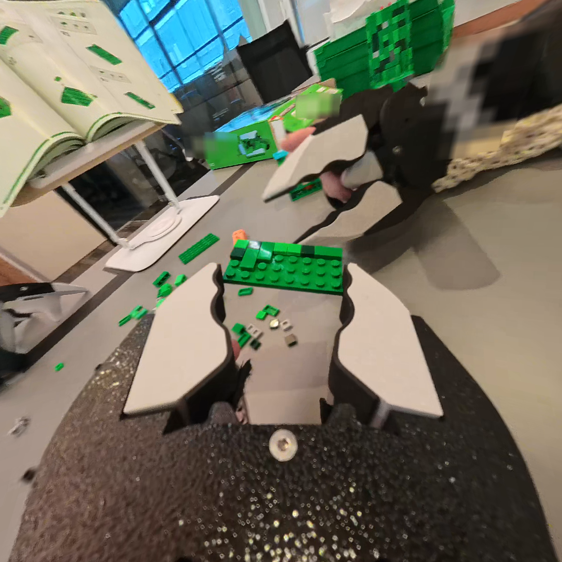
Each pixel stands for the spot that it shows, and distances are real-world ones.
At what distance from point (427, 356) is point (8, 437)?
37.9 cm

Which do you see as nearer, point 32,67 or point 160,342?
point 160,342

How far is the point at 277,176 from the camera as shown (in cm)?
17.0

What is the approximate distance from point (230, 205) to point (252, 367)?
0.34 metres

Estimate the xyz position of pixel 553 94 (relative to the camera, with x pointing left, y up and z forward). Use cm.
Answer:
(-12.7, 8.7, 10.9)

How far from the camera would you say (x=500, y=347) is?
0.14 m

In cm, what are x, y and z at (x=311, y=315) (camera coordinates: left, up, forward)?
(-2.6, -3.0, 20.0)

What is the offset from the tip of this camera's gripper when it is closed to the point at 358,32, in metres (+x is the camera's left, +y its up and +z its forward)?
(-0.175, 0.558, 0.395)

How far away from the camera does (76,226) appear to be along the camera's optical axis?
307.6cm

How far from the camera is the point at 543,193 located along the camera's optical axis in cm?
19.8

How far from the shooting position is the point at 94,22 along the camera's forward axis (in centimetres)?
36.8

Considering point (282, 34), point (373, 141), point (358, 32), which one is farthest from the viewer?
point (282, 34)

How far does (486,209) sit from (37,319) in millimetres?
651

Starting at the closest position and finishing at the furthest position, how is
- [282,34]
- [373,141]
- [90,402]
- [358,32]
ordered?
[90,402]
[373,141]
[358,32]
[282,34]

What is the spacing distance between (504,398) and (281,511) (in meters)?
0.14

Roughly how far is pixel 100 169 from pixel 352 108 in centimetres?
412.6

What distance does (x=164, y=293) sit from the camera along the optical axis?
30.4 centimetres

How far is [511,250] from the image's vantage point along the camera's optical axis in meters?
0.17

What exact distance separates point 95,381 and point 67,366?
30.4 centimetres

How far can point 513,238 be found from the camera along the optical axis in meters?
0.18

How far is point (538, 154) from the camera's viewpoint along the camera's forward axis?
0.710 ft

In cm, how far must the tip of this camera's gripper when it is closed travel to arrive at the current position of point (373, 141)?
12.5

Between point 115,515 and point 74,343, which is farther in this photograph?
point 74,343

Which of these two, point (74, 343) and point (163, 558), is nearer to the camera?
point (163, 558)

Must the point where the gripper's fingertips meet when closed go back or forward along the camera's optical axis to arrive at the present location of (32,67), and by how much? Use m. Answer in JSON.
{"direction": "forward", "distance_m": 0.156}

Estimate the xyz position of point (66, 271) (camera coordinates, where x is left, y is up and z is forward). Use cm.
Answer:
(274.6, 12.2, 302.0)

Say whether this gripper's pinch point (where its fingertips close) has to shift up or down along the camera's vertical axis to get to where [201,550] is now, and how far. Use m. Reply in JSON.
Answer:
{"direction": "down", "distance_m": 0.052}
